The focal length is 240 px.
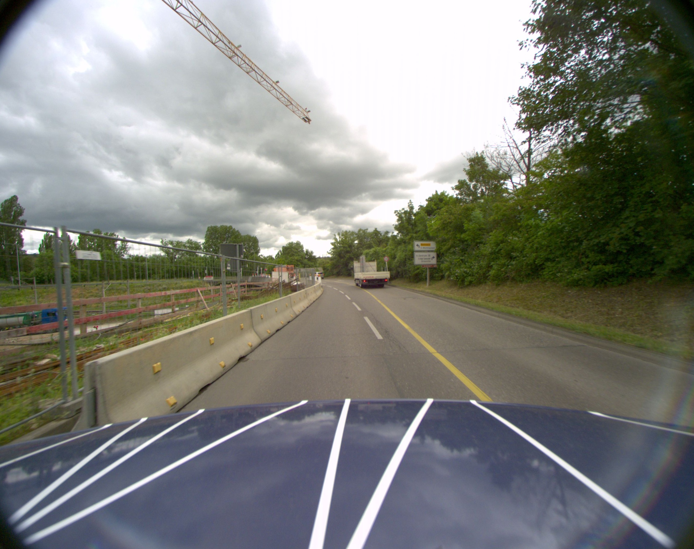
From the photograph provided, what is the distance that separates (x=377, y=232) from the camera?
146ft

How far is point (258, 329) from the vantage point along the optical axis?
241 inches

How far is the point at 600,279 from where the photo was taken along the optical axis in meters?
7.02

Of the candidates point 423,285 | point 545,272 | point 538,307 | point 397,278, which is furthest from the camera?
point 397,278

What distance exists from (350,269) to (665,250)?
43996mm

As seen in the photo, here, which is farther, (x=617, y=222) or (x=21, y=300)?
(x=21, y=300)

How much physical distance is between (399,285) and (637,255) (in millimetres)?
18100

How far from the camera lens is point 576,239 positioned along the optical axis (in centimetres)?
763

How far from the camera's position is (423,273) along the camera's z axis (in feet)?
69.3

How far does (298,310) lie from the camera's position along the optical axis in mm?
9963

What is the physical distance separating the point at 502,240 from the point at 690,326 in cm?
703

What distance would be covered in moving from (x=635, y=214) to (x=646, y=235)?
595mm

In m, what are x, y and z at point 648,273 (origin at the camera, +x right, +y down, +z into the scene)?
(7.45, -0.10, 6.05)

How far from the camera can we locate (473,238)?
1464cm

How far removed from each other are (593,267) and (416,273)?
1399 cm

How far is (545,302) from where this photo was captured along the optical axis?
8282 mm

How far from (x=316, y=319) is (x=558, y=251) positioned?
8.96 meters

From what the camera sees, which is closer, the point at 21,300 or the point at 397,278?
the point at 397,278

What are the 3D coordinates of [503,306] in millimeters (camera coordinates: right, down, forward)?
(6170, 1150, 9701)

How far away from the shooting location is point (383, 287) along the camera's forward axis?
23.0m

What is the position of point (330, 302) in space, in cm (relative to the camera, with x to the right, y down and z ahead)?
(-108, 148, 1453)

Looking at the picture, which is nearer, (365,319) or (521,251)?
(365,319)

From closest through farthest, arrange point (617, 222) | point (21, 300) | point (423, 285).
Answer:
1. point (617, 222)
2. point (423, 285)
3. point (21, 300)
